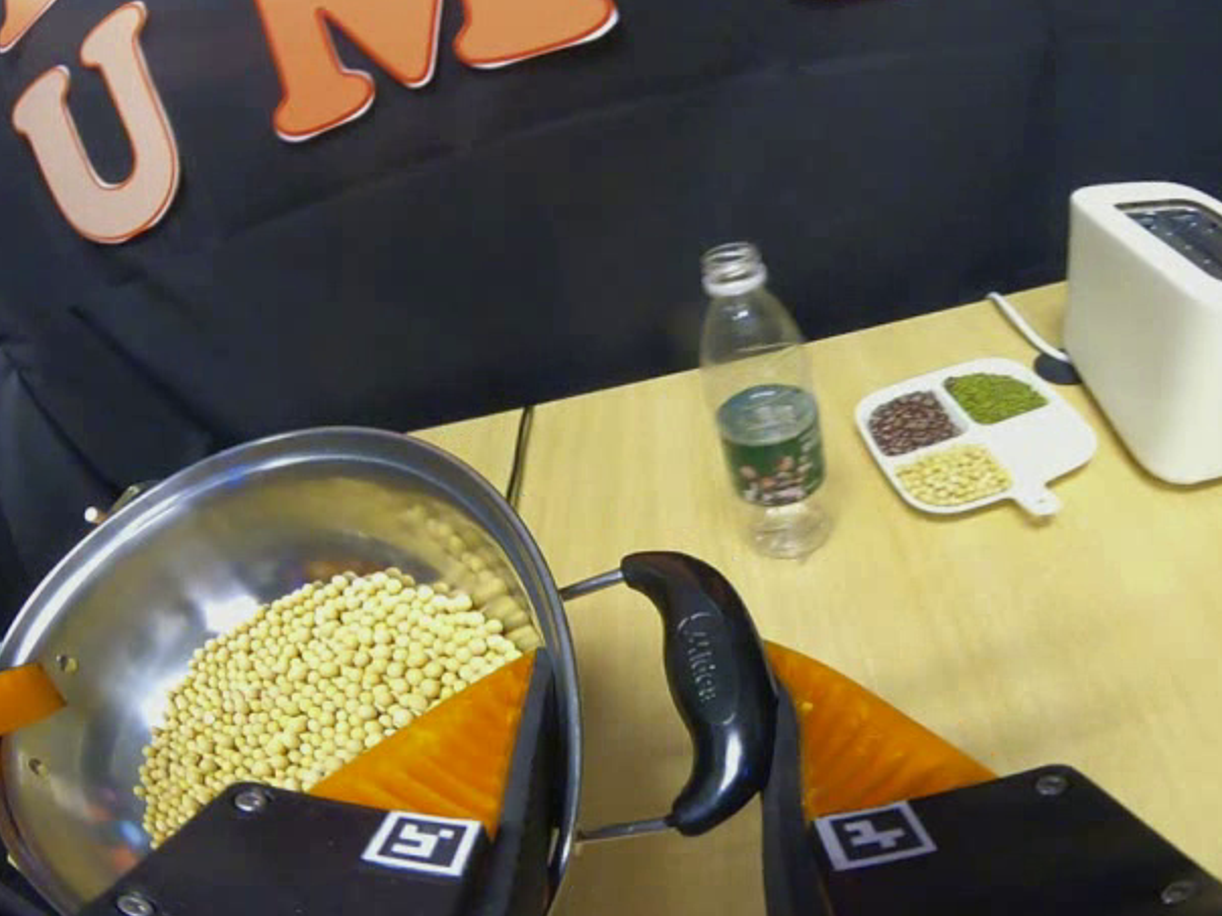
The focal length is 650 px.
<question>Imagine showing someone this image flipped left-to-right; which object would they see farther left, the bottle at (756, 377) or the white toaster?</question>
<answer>the white toaster</answer>
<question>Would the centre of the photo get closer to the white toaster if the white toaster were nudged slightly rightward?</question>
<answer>no</answer>
